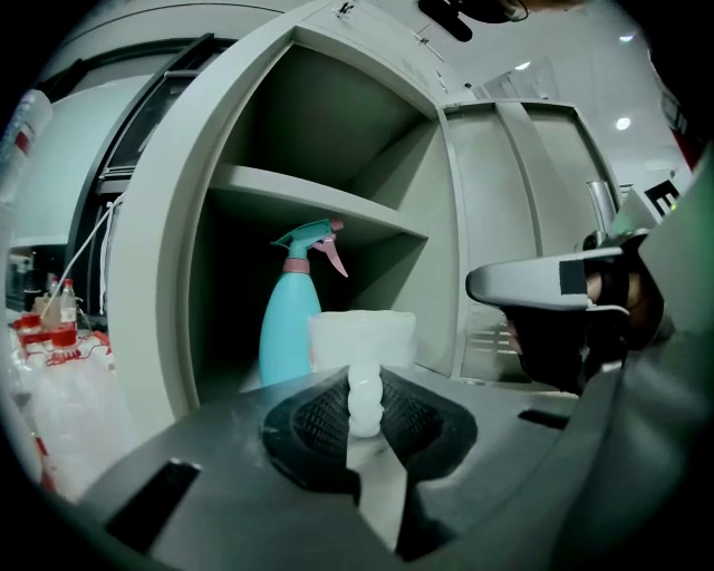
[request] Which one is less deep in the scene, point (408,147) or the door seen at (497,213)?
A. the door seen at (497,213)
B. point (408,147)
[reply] A. the door seen at (497,213)
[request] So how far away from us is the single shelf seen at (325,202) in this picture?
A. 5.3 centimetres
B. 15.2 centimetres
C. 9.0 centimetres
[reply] B. 15.2 centimetres
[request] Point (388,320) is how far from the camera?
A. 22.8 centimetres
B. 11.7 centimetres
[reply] B. 11.7 centimetres
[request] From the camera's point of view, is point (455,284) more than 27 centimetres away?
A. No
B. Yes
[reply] A. No
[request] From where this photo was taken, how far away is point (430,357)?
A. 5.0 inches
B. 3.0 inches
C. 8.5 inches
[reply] C. 8.5 inches
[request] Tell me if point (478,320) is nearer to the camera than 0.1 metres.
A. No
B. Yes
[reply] A. No
